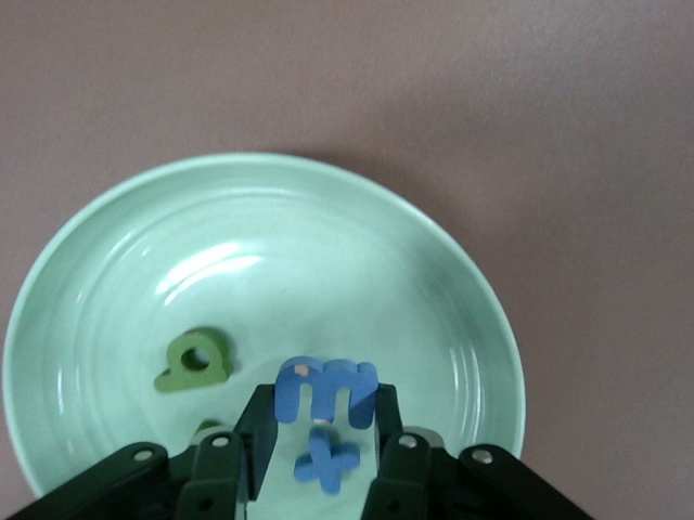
**Which object, the blue cross-shaped letter near column 326, row 465 or the blue lowercase letter near column 323, row 391, has more distance to the camera?**
the blue cross-shaped letter

**what depth is the green plate near column 455, row 294 at**
15.5 cm

**Could you estimate how far the green letter near column 196, row 363 is from the camera?**
17.6 cm

**So is pixel column 233, row 489 further from the camera than 5.2 cm, would you say?**
yes

**Can you tell how far pixel column 201, row 183 is from the camera?**
15.1 cm

**Depth estimate for pixel column 385, row 244, please.**
16.0 cm

**Check whether the distance from the camera to pixel column 171, row 437 is below 9.6 cm.**
no

**How far does the camera sit from pixel column 473, row 439?**
17.2 cm

